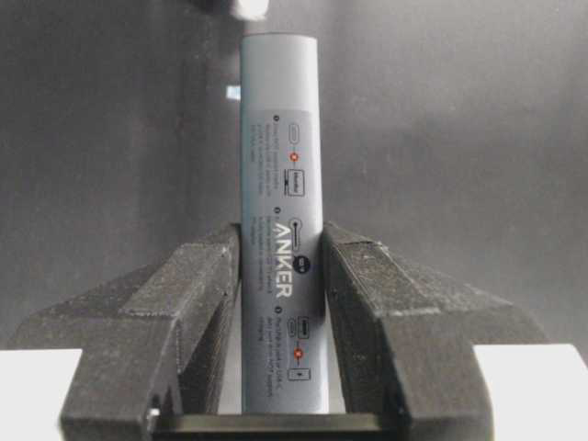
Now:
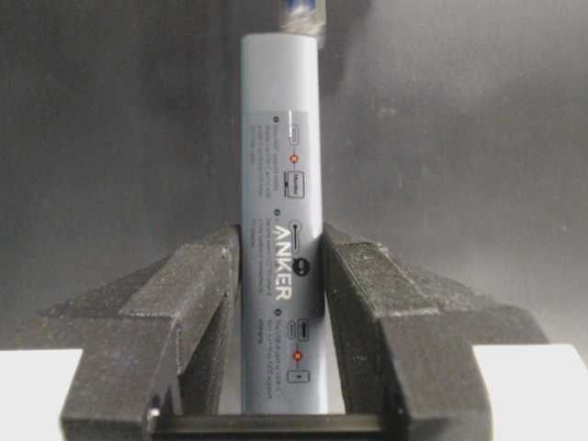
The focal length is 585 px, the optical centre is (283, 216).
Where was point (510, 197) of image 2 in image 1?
[467, 196]
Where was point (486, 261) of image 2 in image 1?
[441, 254]
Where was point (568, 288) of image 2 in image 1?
[514, 287]
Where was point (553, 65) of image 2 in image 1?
[514, 80]
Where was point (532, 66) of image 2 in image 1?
[495, 78]
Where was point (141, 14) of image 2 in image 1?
out of view
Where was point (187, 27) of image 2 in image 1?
out of view
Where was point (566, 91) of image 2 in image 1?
[524, 104]
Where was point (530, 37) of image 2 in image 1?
[495, 51]
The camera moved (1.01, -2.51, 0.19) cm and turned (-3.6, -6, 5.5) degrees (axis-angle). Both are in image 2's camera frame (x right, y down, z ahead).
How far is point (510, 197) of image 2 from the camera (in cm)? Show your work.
In image 1: (467, 196)
Lens distortion: small
Corrected for the turn = (467, 196) rotated by (3.6, 6, -5.5) degrees = (533, 136)
Shift in y = 136 - 197 = -61 px
Pixels from centre = 136 - 216 = -80 px
Depth = (focal length * move down - pixels from centre * move ahead) / shift = (585 * (-2.51) - (-80) * 0.19) / (-61) = (-1468.35 - (-15.2)) / (-61) = -1453.15 / (-61) = 23.8 cm
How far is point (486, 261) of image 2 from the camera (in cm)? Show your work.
In image 1: (441, 254)
Lens distortion: small
Corrected for the turn = (441, 254) rotated by (3.6, 6, -5.5) degrees = (510, 199)
Shift in y = 199 - 261 = -62 px
Pixels from centre = 199 - 216 = -17 px
Depth = (focal length * move down - pixels from centre * move ahead) / shift = (585 * (-2.51) - (-17) * 0.19) / (-62) = (-1468.35 - (-3.23)) / (-62) = -1465.12 / (-62) = 23.6 cm
